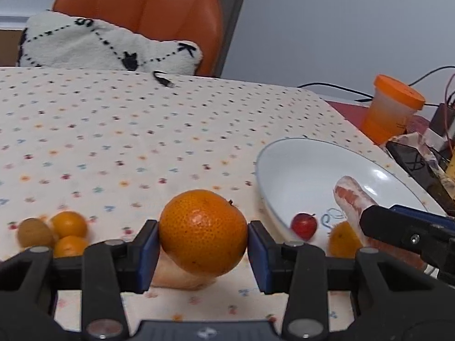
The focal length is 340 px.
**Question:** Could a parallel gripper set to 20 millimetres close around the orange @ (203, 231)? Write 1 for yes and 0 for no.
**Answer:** 0

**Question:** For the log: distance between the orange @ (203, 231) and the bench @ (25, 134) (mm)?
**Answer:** 264 millimetres.

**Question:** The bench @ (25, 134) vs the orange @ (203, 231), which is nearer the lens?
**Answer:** The orange.

